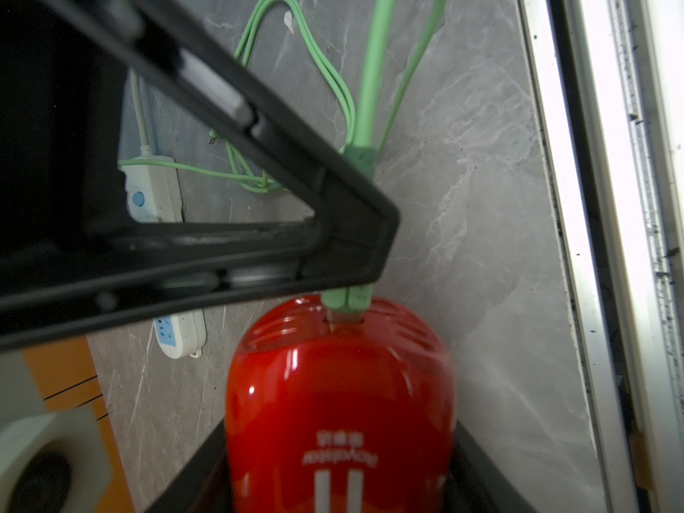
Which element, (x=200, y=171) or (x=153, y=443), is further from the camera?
(x=153, y=443)

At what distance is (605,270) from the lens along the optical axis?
13.3cm

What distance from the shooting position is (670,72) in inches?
4.34

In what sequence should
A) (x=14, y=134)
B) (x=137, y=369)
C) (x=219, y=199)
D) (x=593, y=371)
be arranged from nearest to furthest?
(x=14, y=134) < (x=593, y=371) < (x=219, y=199) < (x=137, y=369)

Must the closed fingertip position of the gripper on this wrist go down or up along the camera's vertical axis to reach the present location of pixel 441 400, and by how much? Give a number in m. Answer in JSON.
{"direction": "up", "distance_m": 0.019}

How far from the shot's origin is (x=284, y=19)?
191mm

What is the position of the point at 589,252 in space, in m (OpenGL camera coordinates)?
(0.115, 0.002, -0.134)

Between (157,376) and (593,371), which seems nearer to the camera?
(593,371)

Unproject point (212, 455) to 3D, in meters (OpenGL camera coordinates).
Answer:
(-0.031, -0.044, -0.069)

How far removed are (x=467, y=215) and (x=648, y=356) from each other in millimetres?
96

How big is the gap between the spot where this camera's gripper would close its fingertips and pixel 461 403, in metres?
0.113

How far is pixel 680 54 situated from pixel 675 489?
0.173 m

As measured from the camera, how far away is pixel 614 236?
0.128 meters

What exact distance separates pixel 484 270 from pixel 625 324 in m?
0.061

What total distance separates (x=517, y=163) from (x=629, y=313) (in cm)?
8.0

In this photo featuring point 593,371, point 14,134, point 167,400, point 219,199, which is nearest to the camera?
point 14,134

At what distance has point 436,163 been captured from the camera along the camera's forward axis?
158mm

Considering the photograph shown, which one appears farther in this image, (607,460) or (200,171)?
(200,171)

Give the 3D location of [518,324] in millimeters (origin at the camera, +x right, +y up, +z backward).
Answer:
(93, -33, -152)

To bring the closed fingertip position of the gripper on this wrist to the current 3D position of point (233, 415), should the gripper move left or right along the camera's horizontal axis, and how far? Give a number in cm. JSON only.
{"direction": "left", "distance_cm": 2.4}

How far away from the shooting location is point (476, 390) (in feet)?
0.557

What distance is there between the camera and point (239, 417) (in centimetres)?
6.3

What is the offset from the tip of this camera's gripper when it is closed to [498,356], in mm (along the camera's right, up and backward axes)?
(87, -3, -64)

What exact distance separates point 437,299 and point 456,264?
0.076ft

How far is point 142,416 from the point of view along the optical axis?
44.5cm

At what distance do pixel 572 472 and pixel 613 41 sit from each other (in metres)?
0.191

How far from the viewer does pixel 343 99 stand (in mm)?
179
